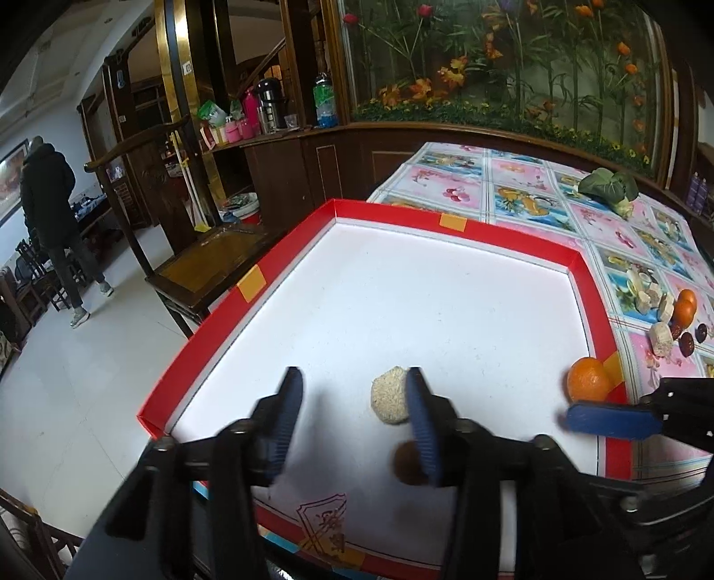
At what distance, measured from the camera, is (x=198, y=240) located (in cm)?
91.7

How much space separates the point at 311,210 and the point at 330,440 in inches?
56.87

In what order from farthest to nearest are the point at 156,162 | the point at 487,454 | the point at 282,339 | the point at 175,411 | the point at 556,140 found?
1. the point at 556,140
2. the point at 156,162
3. the point at 282,339
4. the point at 175,411
5. the point at 487,454

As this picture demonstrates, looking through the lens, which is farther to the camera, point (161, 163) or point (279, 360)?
point (161, 163)

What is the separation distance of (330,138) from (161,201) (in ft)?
2.854

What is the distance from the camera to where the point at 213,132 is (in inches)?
52.69

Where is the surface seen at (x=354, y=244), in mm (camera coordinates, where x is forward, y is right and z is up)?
(247, 0, 53)

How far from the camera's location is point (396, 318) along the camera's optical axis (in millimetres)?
178

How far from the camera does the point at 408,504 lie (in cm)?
9.7

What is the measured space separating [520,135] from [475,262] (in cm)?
117.5

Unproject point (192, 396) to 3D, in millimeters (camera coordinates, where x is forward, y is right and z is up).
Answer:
(141, -99, -58)

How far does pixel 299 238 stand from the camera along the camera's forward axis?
0.226 meters

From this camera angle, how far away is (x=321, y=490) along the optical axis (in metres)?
0.106

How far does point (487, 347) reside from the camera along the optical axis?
0.510ft

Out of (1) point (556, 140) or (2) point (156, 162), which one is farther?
(1) point (556, 140)

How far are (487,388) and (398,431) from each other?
0.185ft

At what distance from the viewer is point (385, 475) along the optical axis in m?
0.109

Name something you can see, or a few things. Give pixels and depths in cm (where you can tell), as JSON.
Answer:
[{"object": "patterned tablecloth", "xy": [526, 196], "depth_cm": 34.4}, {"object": "orange", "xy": [588, 379]}, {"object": "red-rimmed white tray", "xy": [450, 221], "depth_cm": 23.3}, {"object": "small brown round fruit", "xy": [407, 462], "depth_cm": 11.3}, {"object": "green vegetable", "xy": [609, 187]}, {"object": "person", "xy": [53, 223]}]
